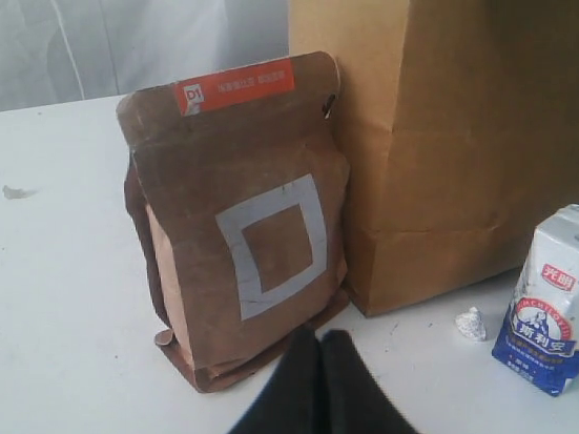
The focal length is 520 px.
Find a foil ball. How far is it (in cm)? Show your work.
Pixel: (469, 324)
Endpoints: (465, 312), (479, 340)
Apparent size = sqrt((479 - 465)**2 + (340 - 312)**2) = 31 px
Physical size ~ 1.9 cm
Distance = focal length * physical size / apparent size = 520 * 1.9 / 31 = 31.9 cm
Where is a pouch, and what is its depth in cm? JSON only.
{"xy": [243, 209], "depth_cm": 25.2}
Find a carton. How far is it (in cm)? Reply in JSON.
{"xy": [573, 301], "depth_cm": 26.6}
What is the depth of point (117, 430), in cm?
26.8
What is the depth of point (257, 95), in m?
0.244
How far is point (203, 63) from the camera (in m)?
0.730
